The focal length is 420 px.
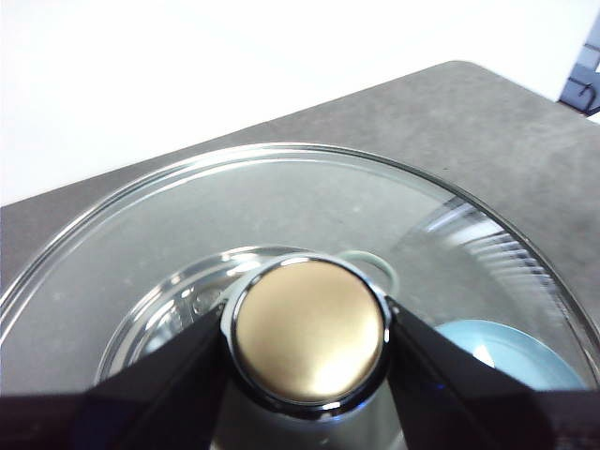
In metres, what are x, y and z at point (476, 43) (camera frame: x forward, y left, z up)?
(1.047, -0.415, 0.446)

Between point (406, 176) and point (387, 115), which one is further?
point (387, 115)

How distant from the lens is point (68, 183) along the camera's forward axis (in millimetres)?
668

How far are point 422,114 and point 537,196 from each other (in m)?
0.280

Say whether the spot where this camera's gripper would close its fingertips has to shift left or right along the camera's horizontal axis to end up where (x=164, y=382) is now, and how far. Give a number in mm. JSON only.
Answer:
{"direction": "left", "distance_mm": 27}

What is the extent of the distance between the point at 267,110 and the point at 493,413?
2.585 ft

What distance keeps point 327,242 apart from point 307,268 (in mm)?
462

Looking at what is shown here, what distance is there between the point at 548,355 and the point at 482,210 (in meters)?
0.357

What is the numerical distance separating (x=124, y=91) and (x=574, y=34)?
1.342 metres

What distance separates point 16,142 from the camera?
58.6cm

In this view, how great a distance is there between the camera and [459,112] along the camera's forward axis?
0.857m

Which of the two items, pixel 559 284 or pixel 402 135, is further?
pixel 402 135

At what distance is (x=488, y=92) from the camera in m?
0.924

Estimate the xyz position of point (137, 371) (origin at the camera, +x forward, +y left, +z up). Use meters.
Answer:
(0.087, 0.034, -0.030)

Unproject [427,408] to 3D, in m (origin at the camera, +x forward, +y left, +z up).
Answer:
(0.092, -0.026, -0.039)

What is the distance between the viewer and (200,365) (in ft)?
0.315

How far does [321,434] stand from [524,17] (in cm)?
127.7

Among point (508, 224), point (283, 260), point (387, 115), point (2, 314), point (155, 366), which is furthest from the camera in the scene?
point (387, 115)

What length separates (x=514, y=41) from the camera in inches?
44.85

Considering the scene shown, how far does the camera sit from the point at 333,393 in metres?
0.093

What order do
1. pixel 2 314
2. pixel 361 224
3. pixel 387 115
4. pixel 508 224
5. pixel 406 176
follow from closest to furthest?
pixel 2 314
pixel 508 224
pixel 406 176
pixel 361 224
pixel 387 115

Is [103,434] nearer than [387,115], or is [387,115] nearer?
[103,434]

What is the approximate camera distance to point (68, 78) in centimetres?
57.4

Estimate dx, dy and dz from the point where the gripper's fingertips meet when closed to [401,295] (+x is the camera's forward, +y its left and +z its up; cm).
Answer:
(41.9, -12.3, -6.4)

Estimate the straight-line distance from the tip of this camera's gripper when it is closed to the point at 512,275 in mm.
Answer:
104

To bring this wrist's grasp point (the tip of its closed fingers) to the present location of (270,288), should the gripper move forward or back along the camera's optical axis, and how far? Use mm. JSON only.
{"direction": "back", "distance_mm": 25}

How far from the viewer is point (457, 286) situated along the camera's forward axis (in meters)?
0.555
